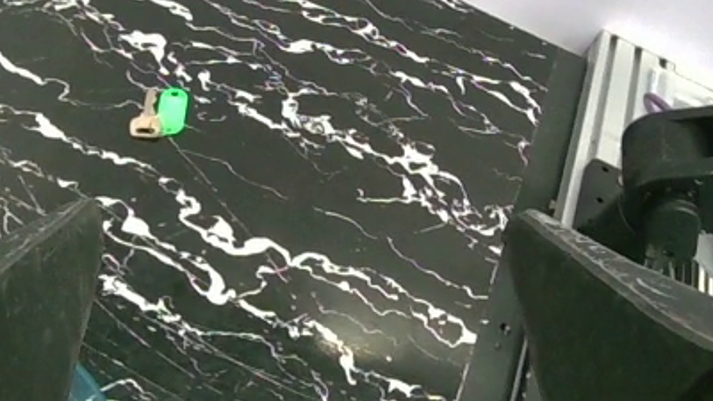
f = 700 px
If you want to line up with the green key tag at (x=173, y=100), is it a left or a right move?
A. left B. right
A

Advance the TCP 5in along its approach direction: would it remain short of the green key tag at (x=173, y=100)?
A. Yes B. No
A

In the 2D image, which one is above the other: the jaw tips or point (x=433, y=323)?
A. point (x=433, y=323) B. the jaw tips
B

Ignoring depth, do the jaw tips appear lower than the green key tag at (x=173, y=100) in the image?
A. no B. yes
B

